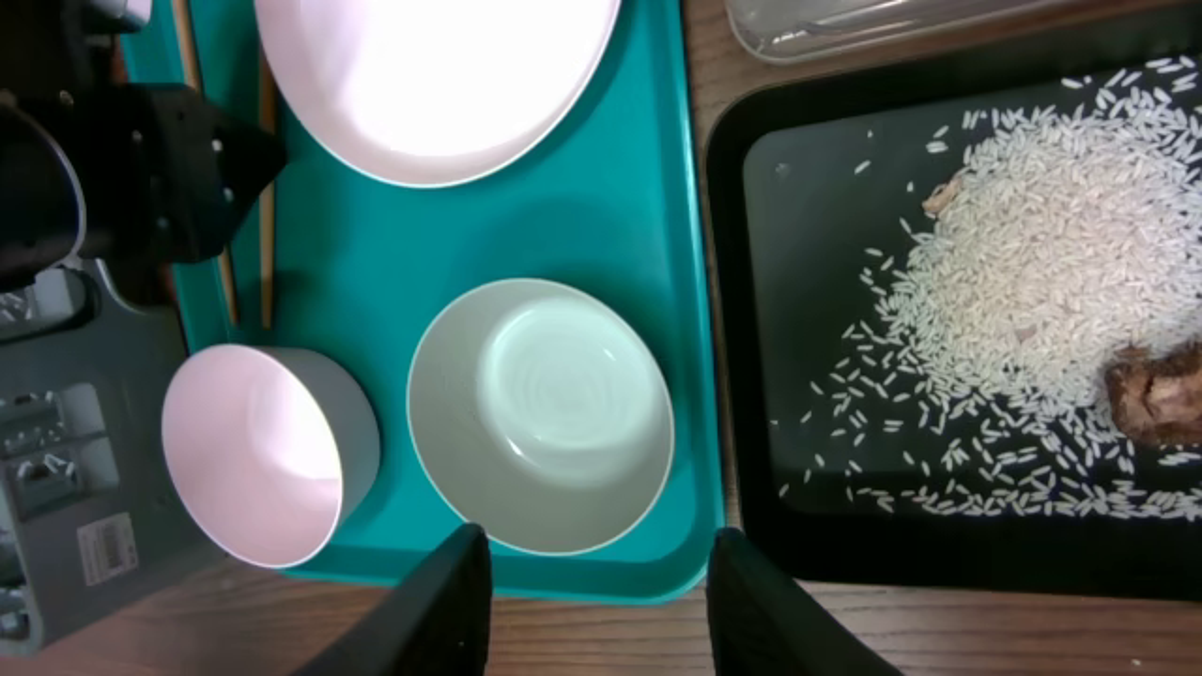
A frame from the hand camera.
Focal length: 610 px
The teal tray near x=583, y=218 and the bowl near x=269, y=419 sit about 8.7 inches from each other.
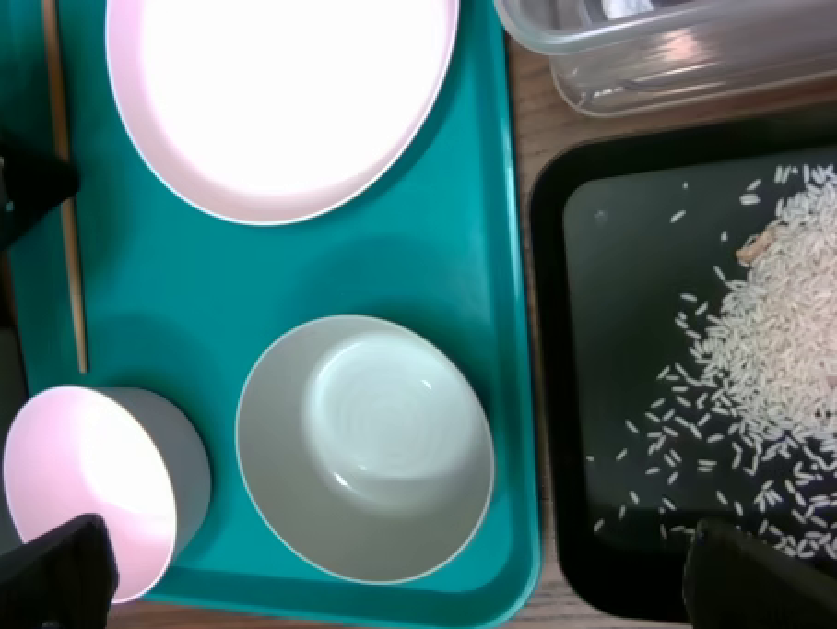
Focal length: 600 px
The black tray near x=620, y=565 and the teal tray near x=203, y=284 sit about 10.0 inches from each other.
